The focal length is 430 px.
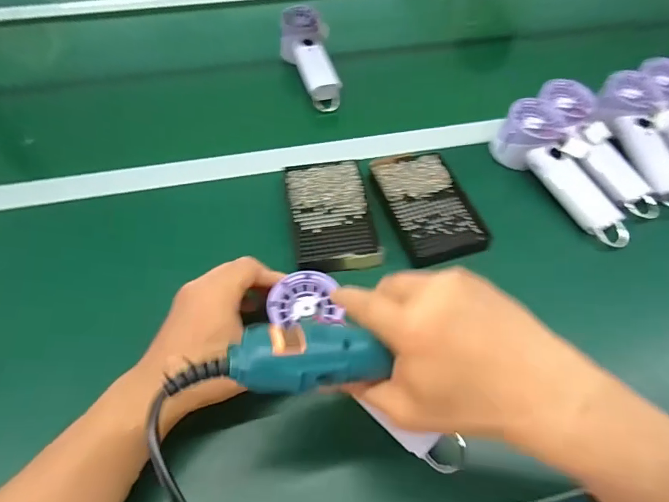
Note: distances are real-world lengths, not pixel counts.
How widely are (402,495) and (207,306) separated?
10.52 inches

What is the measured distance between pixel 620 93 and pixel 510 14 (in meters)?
0.955

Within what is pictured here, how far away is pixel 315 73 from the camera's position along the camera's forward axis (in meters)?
0.599

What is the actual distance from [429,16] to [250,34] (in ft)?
1.911

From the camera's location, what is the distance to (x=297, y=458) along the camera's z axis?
0.402 metres

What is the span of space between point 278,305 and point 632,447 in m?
0.255

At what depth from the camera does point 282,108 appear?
120.5 cm

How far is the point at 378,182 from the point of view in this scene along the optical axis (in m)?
0.495

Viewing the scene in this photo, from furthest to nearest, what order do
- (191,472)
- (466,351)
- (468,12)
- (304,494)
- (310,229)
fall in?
(468,12) > (310,229) > (304,494) > (191,472) > (466,351)

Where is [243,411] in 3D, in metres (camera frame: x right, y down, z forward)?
(-0.082, 0.144, 0.385)

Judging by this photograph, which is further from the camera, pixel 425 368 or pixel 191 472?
pixel 191 472

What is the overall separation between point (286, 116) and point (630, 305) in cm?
95.1

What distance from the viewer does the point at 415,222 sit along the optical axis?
0.473 metres

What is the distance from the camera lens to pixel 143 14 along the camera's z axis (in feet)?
3.188

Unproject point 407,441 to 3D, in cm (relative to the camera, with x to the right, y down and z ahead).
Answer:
(5.5, 14.4, 32.5)

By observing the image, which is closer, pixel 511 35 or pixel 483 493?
pixel 483 493

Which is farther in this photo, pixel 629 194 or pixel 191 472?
pixel 629 194

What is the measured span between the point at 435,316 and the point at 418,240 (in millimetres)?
241

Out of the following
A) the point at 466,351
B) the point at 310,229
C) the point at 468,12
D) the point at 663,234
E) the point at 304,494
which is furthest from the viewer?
the point at 468,12

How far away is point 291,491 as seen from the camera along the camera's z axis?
39.7 centimetres

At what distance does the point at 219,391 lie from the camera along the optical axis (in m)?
0.318

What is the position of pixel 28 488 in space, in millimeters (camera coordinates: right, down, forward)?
(-190, 147, 266)

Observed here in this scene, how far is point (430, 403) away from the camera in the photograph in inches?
9.12
